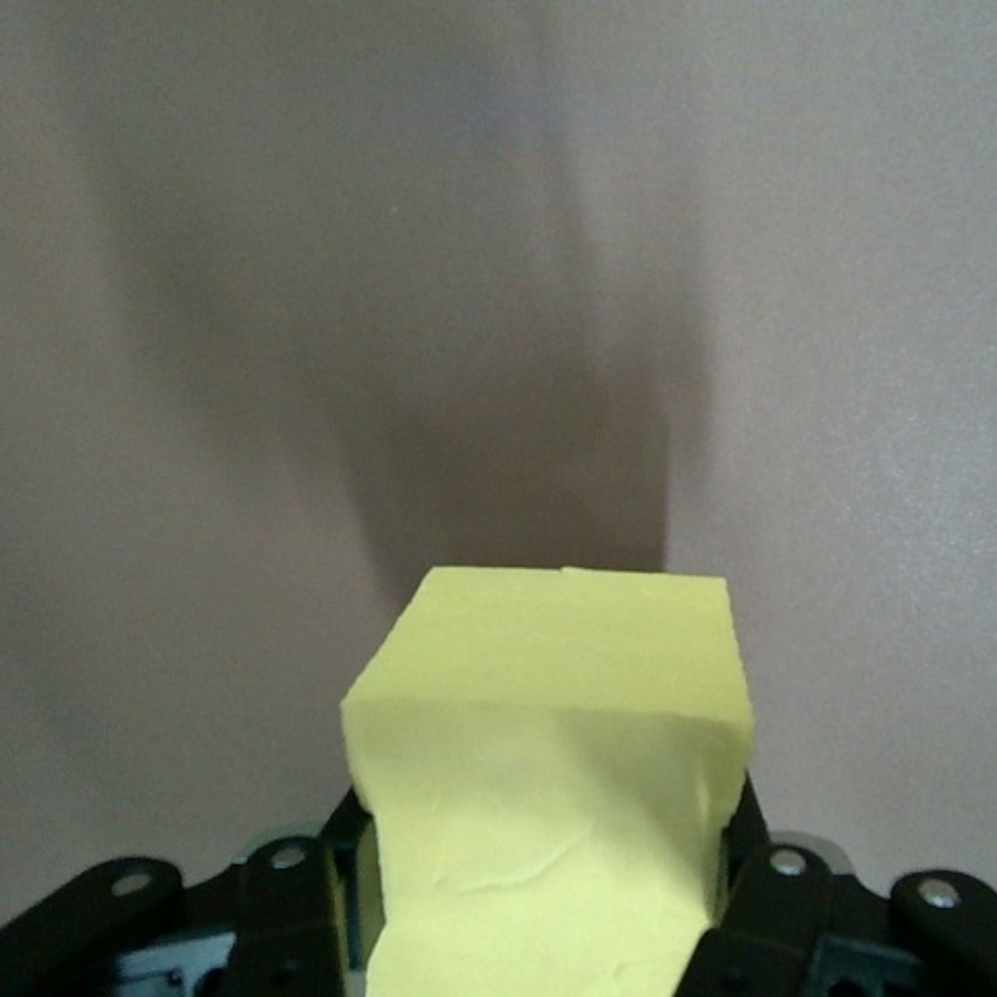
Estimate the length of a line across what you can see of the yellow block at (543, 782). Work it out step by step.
Real size: about 5.9 cm
Endpoints: (356, 782), (740, 782)
Apparent size = 740 - 356 = 384 px
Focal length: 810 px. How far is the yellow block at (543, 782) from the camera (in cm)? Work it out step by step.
Distance = focal length * real size / apparent size = 810 * 5.9 / 384 = 12.4 cm
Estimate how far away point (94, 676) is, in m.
0.252
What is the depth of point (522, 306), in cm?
19.9
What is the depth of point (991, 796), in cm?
22.5
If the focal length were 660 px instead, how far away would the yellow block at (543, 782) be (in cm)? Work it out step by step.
Distance = focal length * real size / apparent size = 660 * 5.9 / 384 = 10.1 cm
